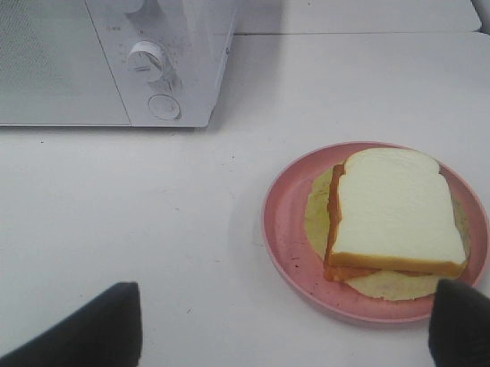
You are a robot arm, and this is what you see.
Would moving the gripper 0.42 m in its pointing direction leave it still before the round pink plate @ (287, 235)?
No.
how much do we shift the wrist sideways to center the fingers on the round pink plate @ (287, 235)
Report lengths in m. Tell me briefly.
Probably 0.007 m right.
